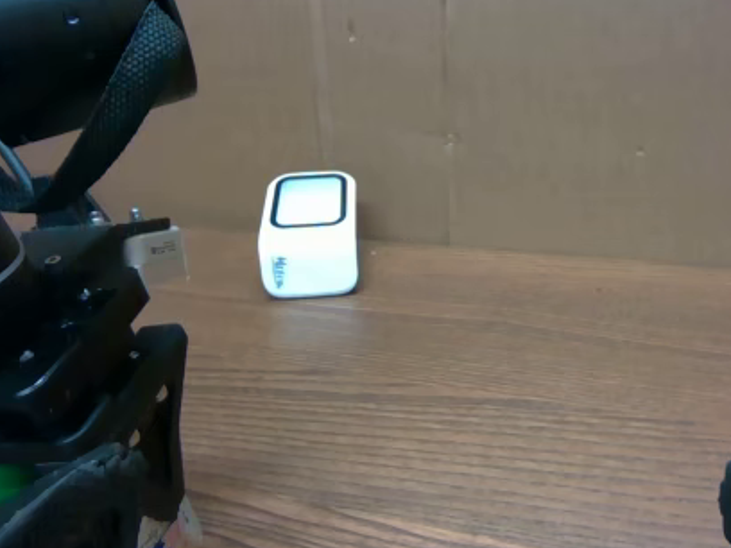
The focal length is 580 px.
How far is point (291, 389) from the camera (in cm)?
42.4
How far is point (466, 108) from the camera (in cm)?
59.4
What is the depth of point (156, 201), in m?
0.761
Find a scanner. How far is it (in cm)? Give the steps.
Pixel: (310, 235)
Opposite edges: (259, 237), (358, 232)
Apparent size = √((358 - 259)² + (237 - 232)²) = 99 px
True size ≈ 9.1 cm
Depth = focal length · true size / apparent size = 580 · 9.1 / 99 = 53.3 cm
